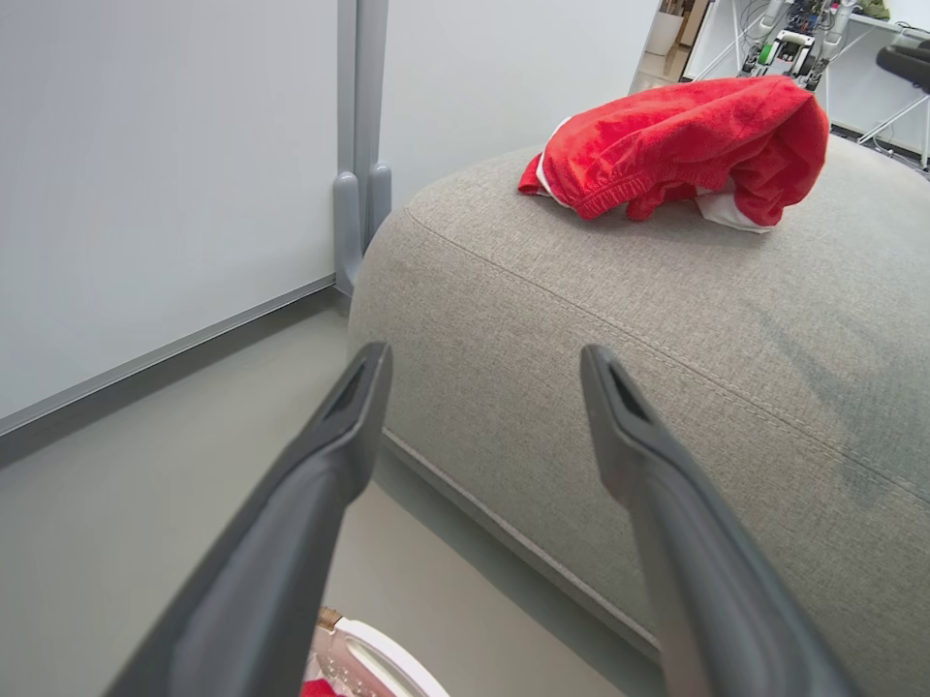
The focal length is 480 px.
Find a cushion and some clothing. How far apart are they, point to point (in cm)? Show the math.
Cushion: at (814, 345), depth ≈ 30.5 cm
Clothing: at (680, 138), depth ≈ 31.4 cm
Offset across the image ≈ 16.1 cm
Depth offset = 31.4 - 30.5 = 0.9 cm
Distance = √(offset across the image² + depth offset²) = √(16.1² + 0.9²) = 16.1 cm
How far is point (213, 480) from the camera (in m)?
0.518
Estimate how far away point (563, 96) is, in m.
1.067
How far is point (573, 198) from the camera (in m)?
0.361
